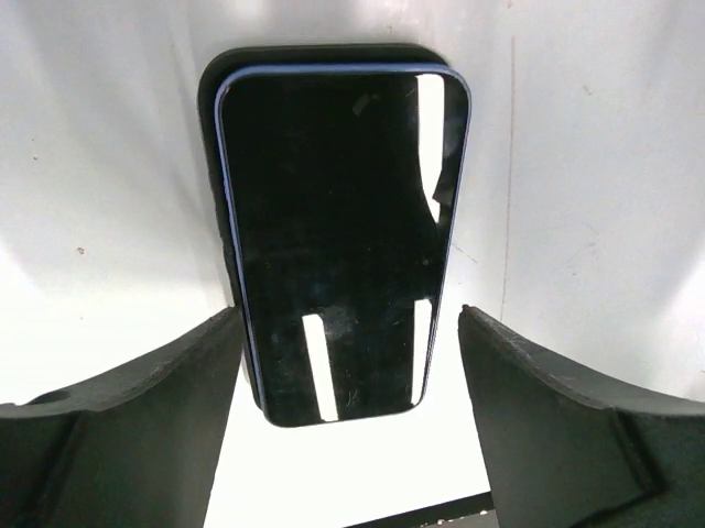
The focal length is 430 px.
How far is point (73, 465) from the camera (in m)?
0.06
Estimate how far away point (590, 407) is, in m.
0.07
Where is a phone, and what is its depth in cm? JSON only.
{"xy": [342, 154], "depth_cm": 12.7}
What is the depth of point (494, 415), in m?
0.12
